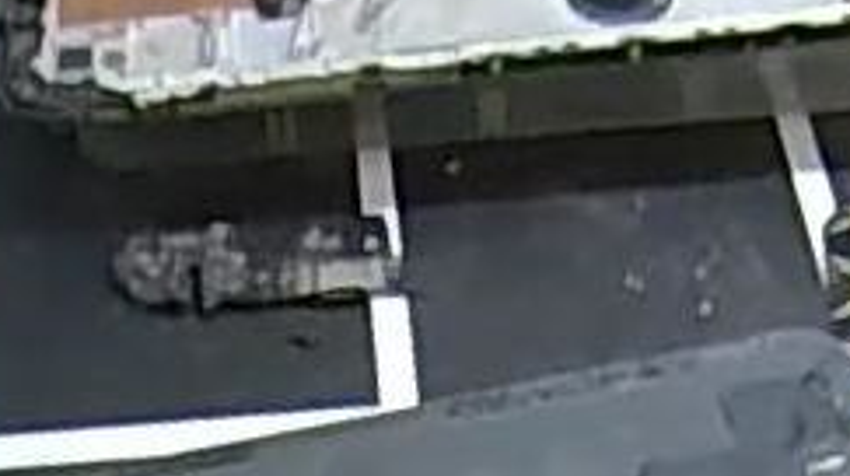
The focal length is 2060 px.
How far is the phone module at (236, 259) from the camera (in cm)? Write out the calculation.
Edge pixels: (112, 280), (398, 255)
Physical size ≈ 4.4 cm
Apparent size = √((398 − 112)² + (280 − 255)²) = 287 px
Depth = focal length × physical size / apparent size = 2060 × 4.4 / 287 = 31.6 cm
